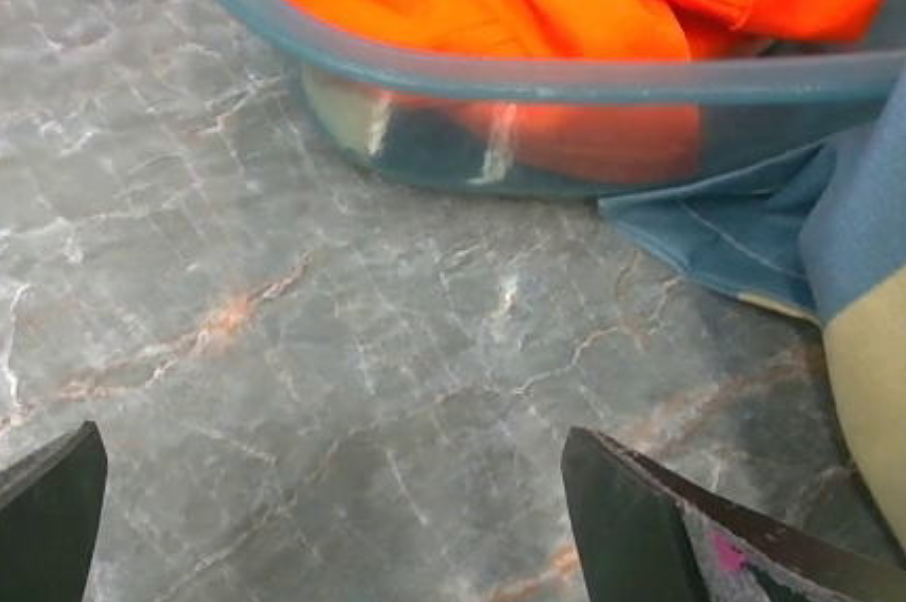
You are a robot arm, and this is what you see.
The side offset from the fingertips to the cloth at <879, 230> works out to 11.4 cm right.
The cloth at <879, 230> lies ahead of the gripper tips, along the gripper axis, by 4.5 cm.
